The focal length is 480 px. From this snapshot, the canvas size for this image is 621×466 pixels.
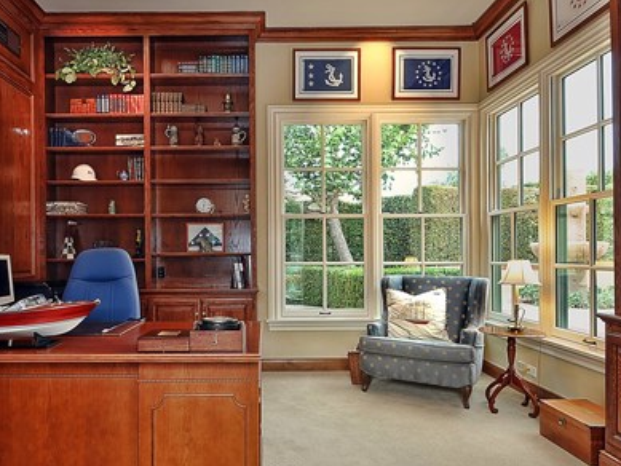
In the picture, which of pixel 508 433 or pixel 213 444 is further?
pixel 508 433

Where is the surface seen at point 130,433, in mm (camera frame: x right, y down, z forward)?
(-794, 877, 2040)

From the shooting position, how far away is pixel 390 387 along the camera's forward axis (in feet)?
13.4

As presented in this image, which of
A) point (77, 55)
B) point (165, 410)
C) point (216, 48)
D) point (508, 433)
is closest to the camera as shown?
point (165, 410)

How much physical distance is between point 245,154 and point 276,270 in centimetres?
116

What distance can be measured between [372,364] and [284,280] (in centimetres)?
127

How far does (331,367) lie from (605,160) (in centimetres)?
279

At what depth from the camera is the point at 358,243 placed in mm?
4795

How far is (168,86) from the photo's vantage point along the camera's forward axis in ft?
15.1

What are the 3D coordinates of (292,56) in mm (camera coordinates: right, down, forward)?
(-190, -1714, 4713)

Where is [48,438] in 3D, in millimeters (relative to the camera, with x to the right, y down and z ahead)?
(-1147, 896, 2003)

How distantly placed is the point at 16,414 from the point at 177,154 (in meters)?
3.01

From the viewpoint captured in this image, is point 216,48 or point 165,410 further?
point 216,48

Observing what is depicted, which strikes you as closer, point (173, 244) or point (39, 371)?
point (39, 371)

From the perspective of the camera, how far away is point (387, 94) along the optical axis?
4.80m

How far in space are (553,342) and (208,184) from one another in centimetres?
306

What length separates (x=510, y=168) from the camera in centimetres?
441

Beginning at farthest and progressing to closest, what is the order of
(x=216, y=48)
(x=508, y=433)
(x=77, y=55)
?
(x=216, y=48)
(x=77, y=55)
(x=508, y=433)

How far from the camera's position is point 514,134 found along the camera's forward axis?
431 centimetres

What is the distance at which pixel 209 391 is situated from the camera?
78.8 inches

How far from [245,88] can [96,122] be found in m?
1.46

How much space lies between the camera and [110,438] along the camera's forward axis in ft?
6.65

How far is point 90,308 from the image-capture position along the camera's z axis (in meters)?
2.26
